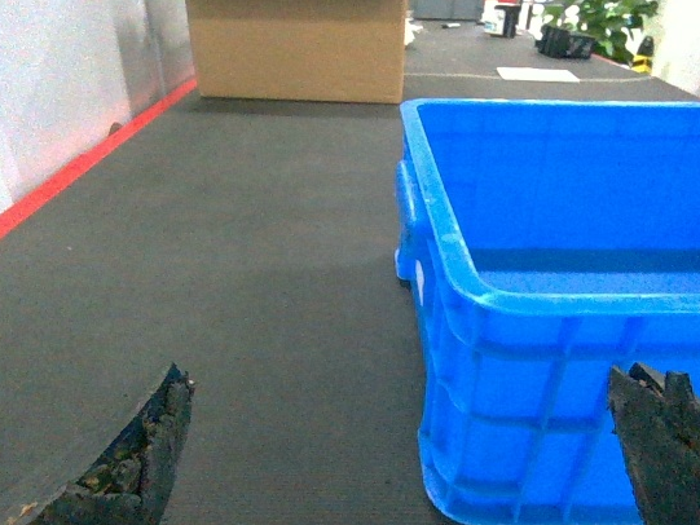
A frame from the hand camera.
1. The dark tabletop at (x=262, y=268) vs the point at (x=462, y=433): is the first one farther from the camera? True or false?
true
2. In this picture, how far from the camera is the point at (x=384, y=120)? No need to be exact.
around 1092 mm
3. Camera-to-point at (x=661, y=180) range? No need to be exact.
around 535 mm
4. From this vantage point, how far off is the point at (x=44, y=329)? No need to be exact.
around 479 mm
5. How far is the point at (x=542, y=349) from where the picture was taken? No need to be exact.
around 241 mm
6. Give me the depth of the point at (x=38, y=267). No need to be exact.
around 577 mm
